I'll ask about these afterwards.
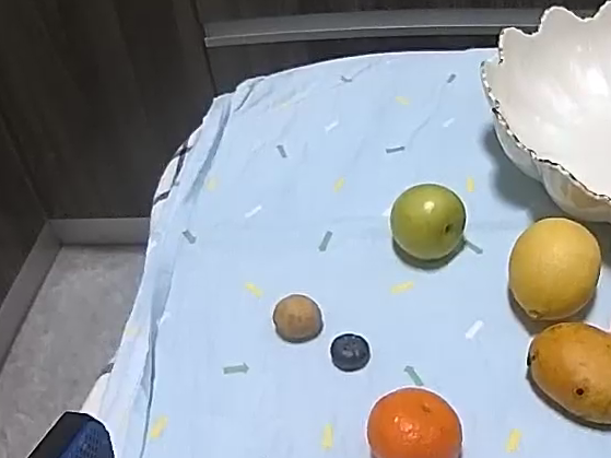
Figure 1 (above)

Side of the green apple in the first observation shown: right.
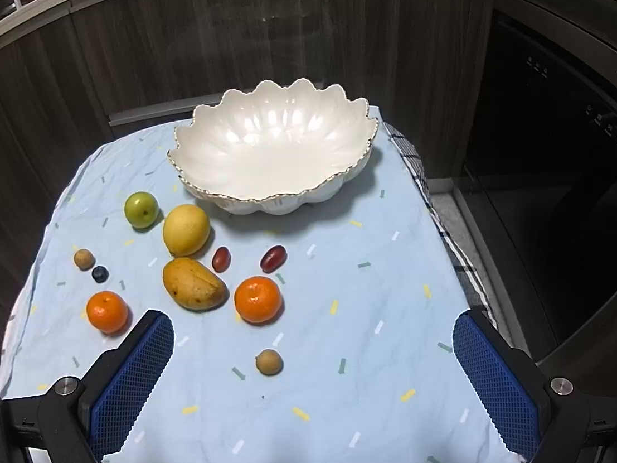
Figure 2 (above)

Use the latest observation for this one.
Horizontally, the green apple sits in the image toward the left.
